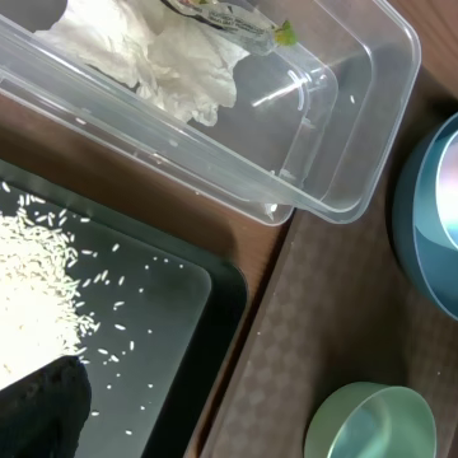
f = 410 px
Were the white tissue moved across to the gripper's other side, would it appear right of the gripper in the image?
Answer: yes
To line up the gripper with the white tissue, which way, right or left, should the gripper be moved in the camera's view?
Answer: left
